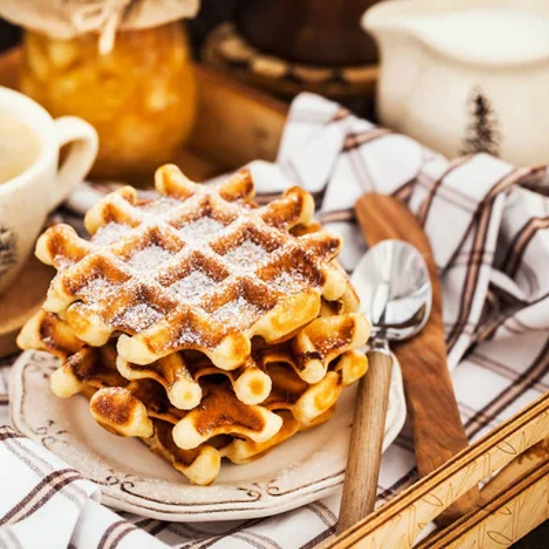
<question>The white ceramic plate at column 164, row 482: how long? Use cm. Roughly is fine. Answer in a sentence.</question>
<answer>I'd put the white ceramic plate at column 164, row 482 at 15 cm.</answer>
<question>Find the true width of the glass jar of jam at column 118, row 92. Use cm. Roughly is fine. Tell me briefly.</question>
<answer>Something like 9 cm.</answer>
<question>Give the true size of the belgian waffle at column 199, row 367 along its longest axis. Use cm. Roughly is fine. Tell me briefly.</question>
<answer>Looks like 14 cm.</answer>
